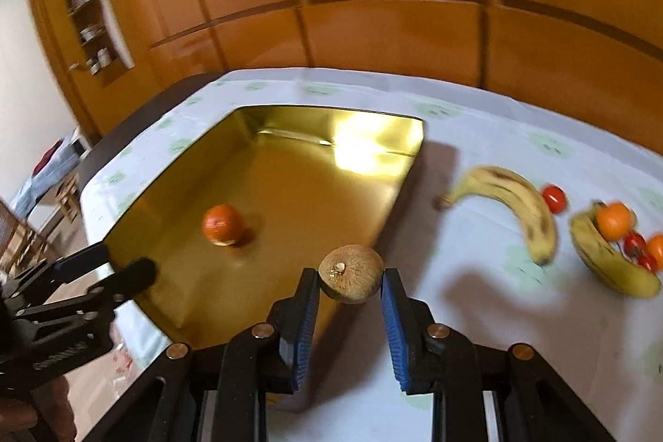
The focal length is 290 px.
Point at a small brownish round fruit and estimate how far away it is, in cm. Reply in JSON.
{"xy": [351, 271], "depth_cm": 11.3}
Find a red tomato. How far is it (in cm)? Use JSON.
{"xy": [555, 199], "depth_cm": 22.6}
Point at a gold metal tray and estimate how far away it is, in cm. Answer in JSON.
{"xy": [315, 178], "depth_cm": 31.4}
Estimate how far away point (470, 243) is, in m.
0.23
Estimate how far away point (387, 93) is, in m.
0.43
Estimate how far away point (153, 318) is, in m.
0.16
